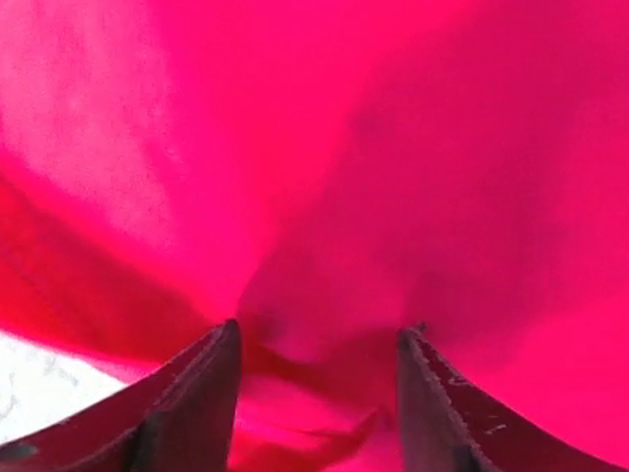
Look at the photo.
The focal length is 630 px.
Question: Distance of point x=96, y=365 from the lens? No need to be exact.
Answer: Point x=96, y=365 sits about 17 cm away.

Question: How far away does point x=300, y=250 sit from the point where this was shot? No need to be exact.
Answer: About 14 cm from the camera.

Question: Compare the depth of point x=60, y=79 and point x=269, y=405; which is closer to the camera?
Answer: Going with point x=60, y=79.

